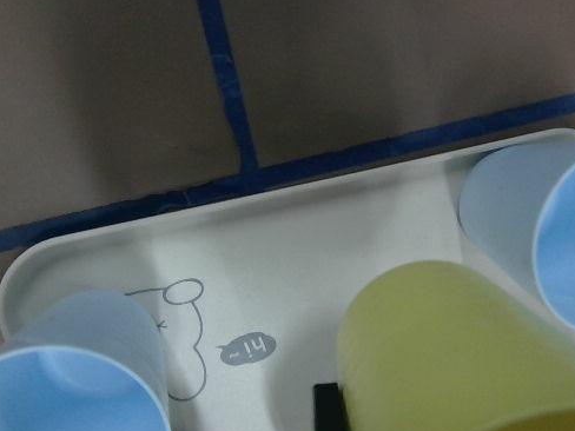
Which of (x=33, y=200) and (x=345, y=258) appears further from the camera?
(x=345, y=258)

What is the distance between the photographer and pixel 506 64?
27.1 cm

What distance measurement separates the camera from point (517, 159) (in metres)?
0.237

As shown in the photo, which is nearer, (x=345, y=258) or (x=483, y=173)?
(x=483, y=173)

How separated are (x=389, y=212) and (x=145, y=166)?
120mm

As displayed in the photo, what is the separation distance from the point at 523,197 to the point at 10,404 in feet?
0.720

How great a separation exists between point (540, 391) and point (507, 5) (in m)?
0.221

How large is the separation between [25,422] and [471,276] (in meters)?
0.186

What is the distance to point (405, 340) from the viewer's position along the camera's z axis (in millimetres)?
130

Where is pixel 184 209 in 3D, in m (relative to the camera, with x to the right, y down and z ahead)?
(-0.049, -0.003, 0.261)

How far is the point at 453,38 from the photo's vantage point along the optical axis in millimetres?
264

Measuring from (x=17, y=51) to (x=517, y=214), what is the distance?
8.57 inches

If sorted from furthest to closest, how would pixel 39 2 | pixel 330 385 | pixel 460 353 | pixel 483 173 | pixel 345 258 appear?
pixel 345 258 > pixel 483 173 > pixel 39 2 > pixel 330 385 > pixel 460 353

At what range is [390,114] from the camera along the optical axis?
267 mm

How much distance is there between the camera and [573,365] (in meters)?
0.111

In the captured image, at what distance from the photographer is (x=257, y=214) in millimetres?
265

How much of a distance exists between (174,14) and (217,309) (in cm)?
13.9

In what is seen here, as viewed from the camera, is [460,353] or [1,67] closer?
[460,353]

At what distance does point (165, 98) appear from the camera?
249 millimetres

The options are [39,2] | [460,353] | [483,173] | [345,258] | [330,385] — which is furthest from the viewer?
[345,258]

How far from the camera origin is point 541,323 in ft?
0.440

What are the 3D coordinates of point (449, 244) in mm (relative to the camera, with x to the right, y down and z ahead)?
(85, 15, 283)

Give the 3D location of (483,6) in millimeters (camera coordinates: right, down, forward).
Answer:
(95, -101, 263)
